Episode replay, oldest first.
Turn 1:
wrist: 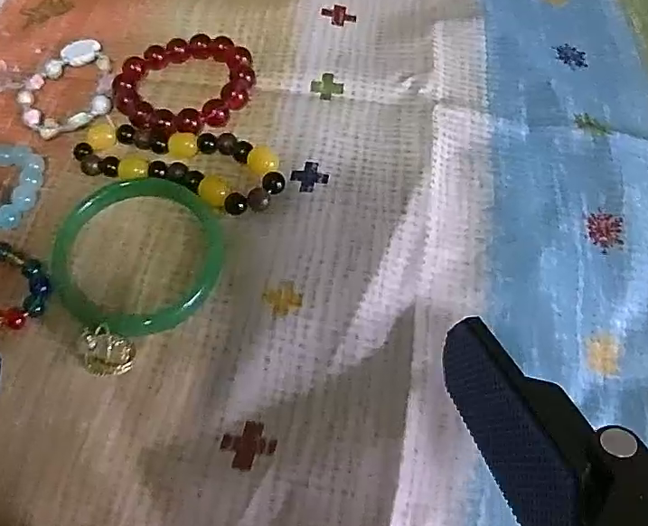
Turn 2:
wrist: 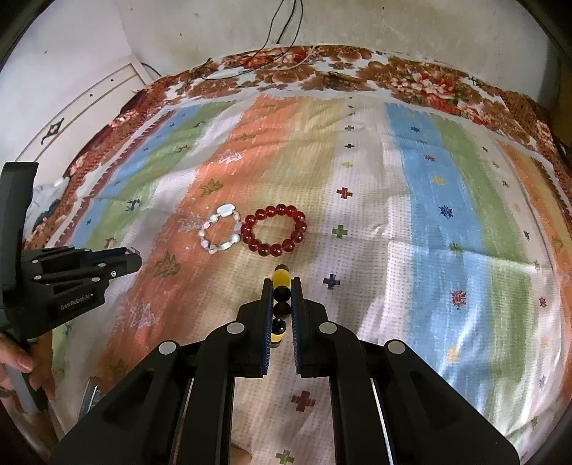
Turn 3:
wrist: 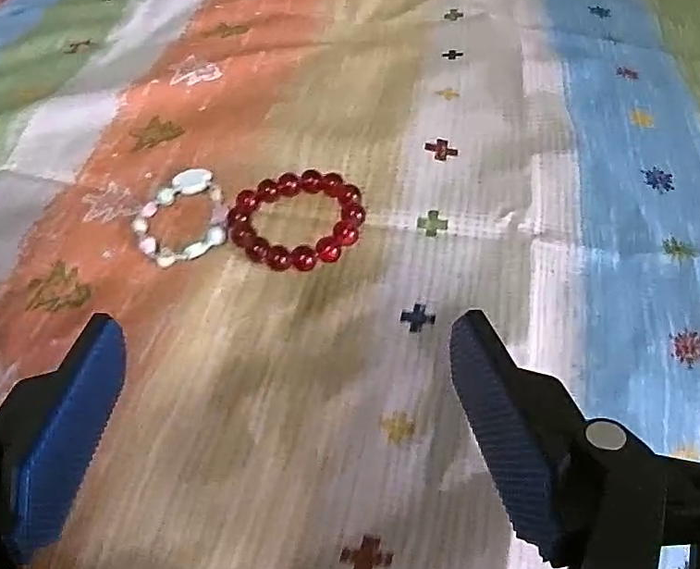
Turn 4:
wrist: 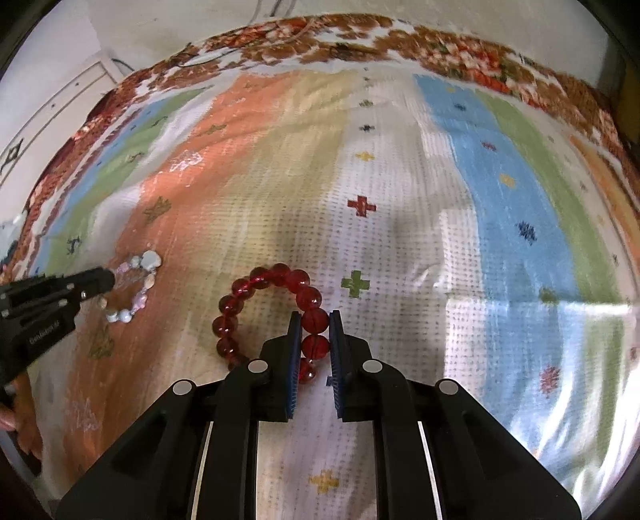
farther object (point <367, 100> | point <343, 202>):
point <367, 100>
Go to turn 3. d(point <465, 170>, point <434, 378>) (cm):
13
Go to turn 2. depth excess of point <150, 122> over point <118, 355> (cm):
38
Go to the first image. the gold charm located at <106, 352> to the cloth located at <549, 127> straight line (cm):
23
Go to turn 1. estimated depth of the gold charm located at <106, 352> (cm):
20
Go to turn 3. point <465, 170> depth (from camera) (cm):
32
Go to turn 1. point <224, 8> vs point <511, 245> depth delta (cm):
6
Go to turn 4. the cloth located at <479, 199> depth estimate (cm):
16
